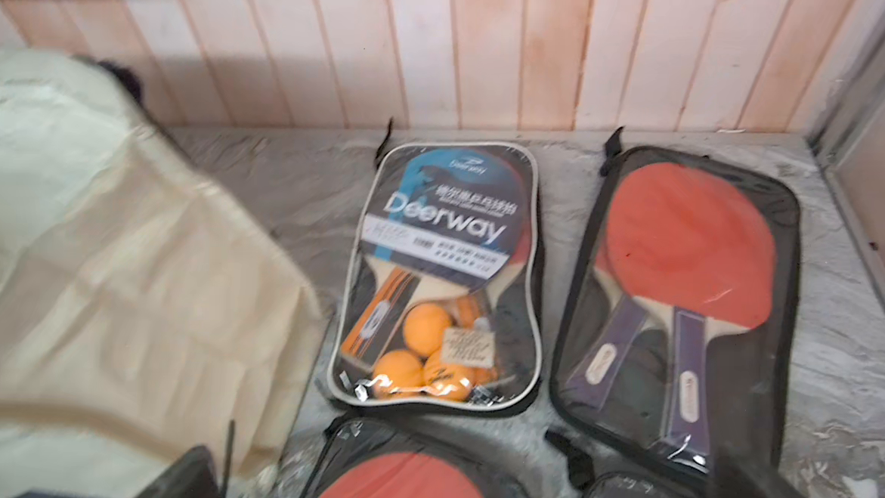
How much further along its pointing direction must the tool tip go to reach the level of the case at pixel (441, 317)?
26.9 cm
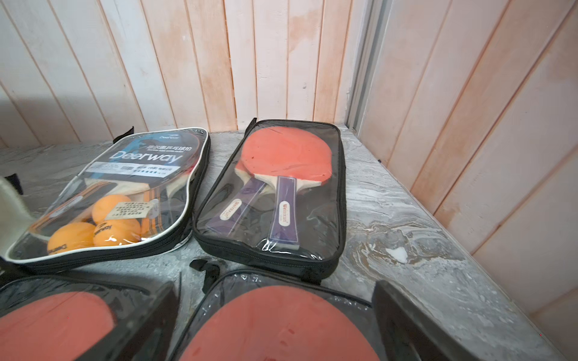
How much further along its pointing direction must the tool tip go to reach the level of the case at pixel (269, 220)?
12.1 cm
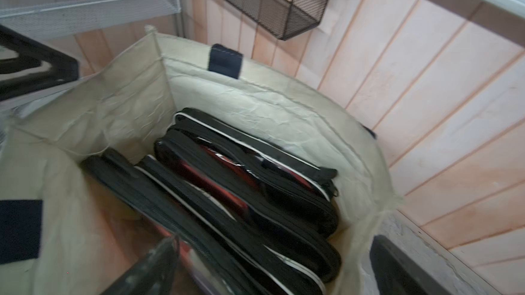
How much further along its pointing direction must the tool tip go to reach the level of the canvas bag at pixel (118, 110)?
15.3 cm
